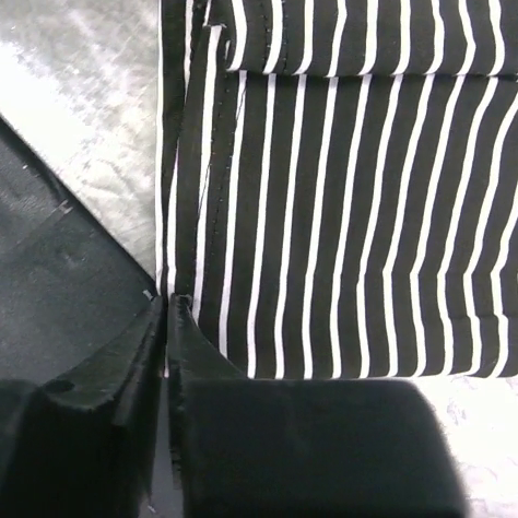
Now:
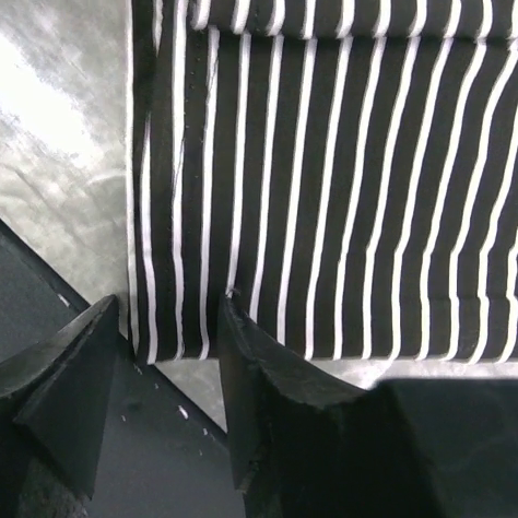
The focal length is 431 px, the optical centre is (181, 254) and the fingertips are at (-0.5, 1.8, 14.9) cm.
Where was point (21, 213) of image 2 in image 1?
[112, 207]
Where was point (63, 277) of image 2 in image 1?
[148, 271]
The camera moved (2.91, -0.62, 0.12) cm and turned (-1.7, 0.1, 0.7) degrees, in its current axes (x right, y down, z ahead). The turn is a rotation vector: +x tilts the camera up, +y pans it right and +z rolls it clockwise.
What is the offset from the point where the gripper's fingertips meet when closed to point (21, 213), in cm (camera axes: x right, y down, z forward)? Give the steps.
Match in image 1: (112, 207)
Lens distortion: small
Corrected for the turn = (112, 207) rotated by (1.7, -0.1, -0.7) degrees = (110, 195)
Parallax in x = 110 - 21 = 89 px
Pixels from centre = 110 - 181 = -71 px
Depth = (focal length * move right - pixels from centre * move ahead) / parallax = (431 * 2.91 - (-71) * 0.12) / 89 = (1254.21 - (-8.52)) / 89 = 1262.73 / 89 = 14.2 cm
Right of the camera = (x - centre x) * depth / focal length = (21 - 181) * 14.2 / 431 = -5.3 cm
Down from the camera = (y - centre y) * depth / focal length = (213 - 254) * 14.2 / 431 = -1.4 cm
From the fingertips = (right, down, depth) - fingertips = (-5.3, -1.4, 14.2) - (-0.5, 1.8, 14.9) = (-4.8, -3.2, -0.7) cm
If I closed now, would that point be between the fingertips? no
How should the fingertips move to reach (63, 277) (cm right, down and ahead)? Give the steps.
Match in image 1: (148, 271)
Lens distortion: small
Corrected for the turn = (148, 271) rotated by (1.7, -0.1, -0.7) degrees = (147, 259)
Parallax in x = 147 - 63 = 84 px
Pixels from centre = 147 - 181 = -34 px
Depth = (focal length * move right - pixels from centre * move ahead) / parallax = (431 * 2.91 - (-34) * 0.12) / 84 = (1254.21 - (-4.08)) / 84 = 1258.29 / 84 = 15.0 cm
Right of the camera = (x - centre x) * depth / focal length = (63 - 181) * 15.0 / 431 = -4.1 cm
Down from the camera = (y - centre y) * depth / focal length = (277 - 254) * 15.0 / 431 = 0.8 cm
From the fingertips = (right, down, depth) - fingertips = (-4.1, 0.8, 15.0) - (-0.5, 1.8, 14.9) = (-3.6, -1.0, 0.1) cm
If I closed now, would that point be between the fingertips? maybe
